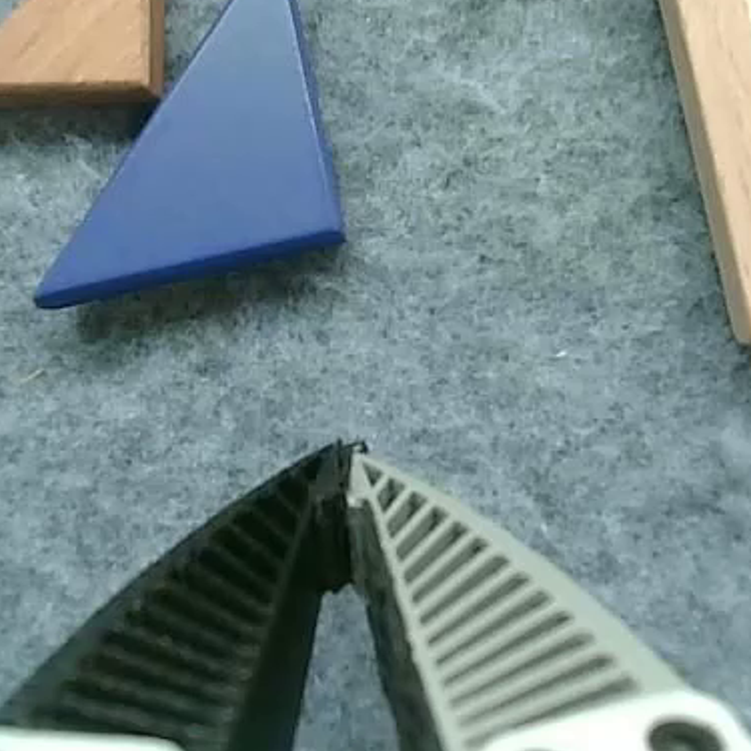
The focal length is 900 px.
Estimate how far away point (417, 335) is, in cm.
13.8
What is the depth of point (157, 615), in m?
0.093
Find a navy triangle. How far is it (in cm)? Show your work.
Position in the image: (225, 159)
Edge pixels: (148, 119), (334, 243)
Apparent size = √((334 − 148)² + (243 − 119)²) = 224 px
Actual size ≈ 3.4 cm
Distance from the camera = focal length × actual size ÷ apparent size = 900 × 3.4 ÷ 224 = 13.7 cm
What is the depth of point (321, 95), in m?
0.142
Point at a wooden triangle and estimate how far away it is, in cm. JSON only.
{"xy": [87, 29], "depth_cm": 13.7}
